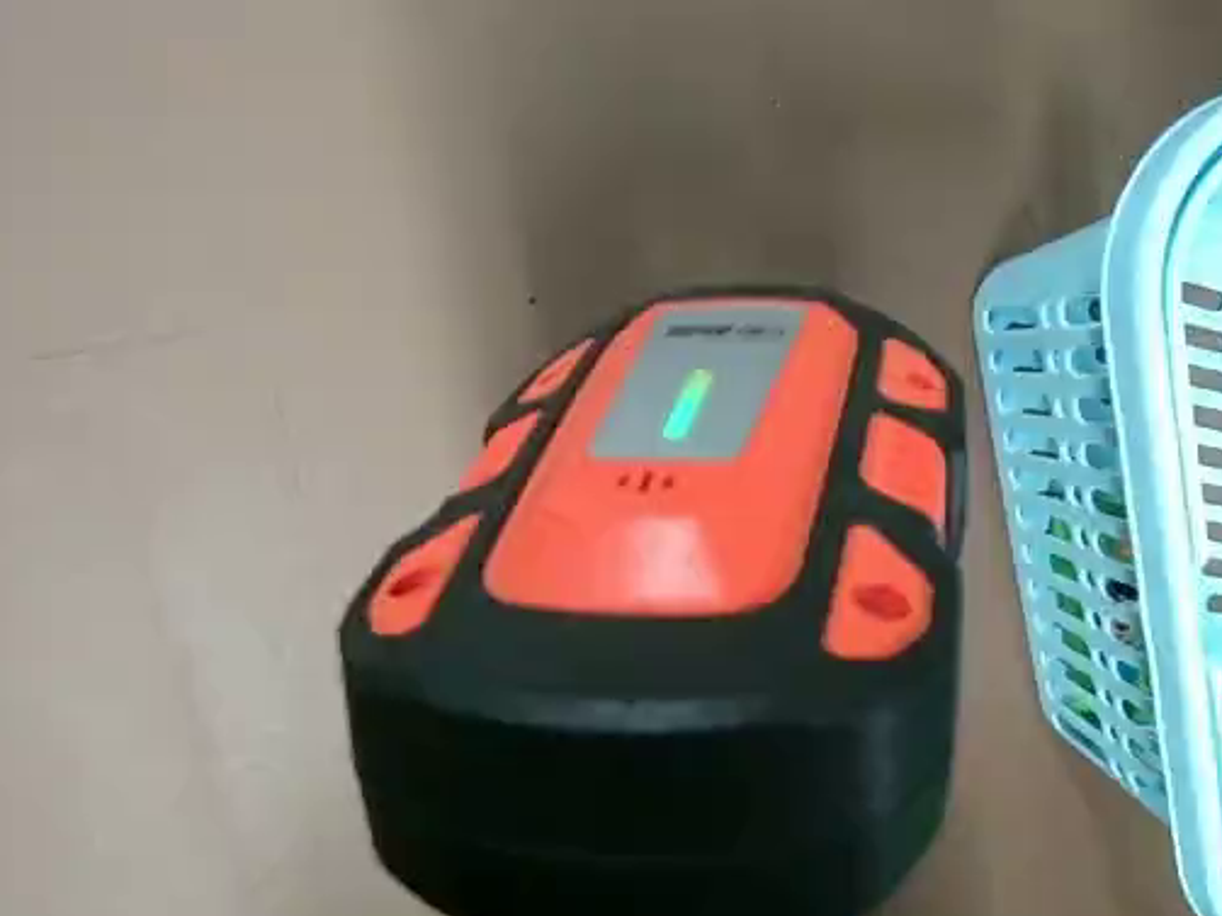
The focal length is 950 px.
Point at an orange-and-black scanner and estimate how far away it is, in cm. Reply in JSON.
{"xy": [649, 674], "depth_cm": 8.0}
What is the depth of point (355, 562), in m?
0.414
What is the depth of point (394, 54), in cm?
37.8
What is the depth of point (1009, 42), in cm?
43.7
